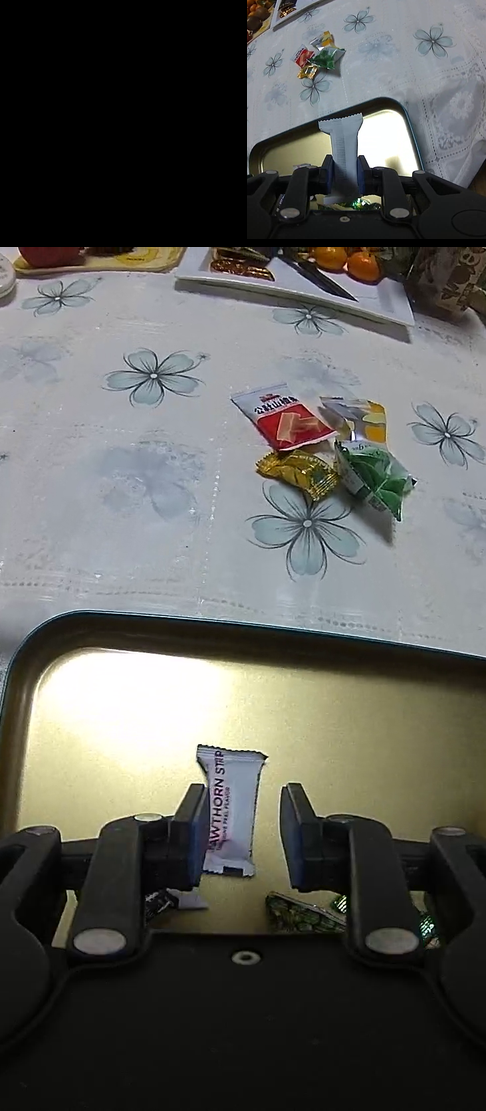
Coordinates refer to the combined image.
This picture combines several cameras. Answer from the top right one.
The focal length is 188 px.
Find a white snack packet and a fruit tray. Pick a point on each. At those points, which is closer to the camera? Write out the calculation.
White snack packet: at (344, 142), depth ≈ 13.8 cm
Fruit tray: at (254, 15), depth ≈ 58.3 cm
Depths: 13.8 < 58.3
Closer: white snack packet
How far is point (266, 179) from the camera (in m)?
0.082
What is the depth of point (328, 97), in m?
0.346
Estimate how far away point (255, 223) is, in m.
0.047
